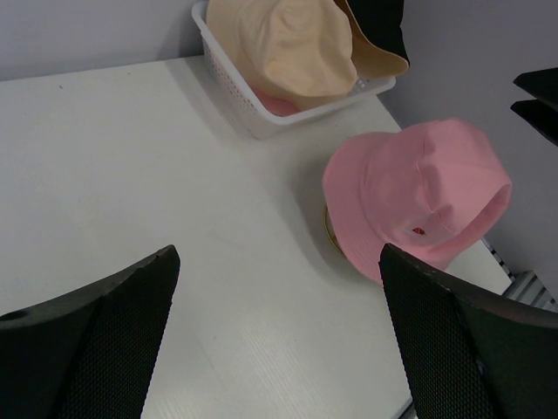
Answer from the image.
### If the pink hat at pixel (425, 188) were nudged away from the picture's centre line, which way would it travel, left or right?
right

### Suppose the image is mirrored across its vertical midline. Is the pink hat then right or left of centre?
left

